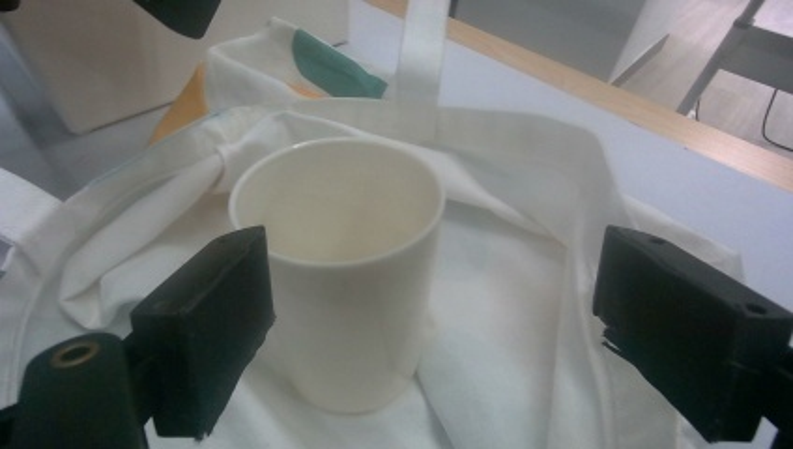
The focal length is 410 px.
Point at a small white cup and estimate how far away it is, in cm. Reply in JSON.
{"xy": [343, 195], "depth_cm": 17.9}
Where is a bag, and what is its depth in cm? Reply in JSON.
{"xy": [520, 386], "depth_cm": 18.4}
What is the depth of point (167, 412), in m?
0.063
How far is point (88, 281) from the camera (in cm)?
19.5
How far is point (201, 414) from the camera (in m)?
0.064
